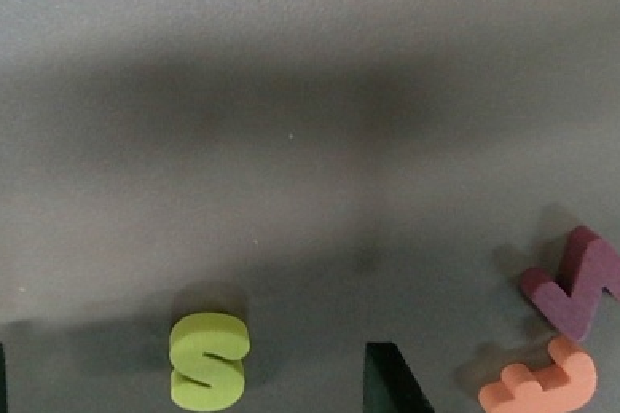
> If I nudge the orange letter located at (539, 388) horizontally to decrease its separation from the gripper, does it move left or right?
left
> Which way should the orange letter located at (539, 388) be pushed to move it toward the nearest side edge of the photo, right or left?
right
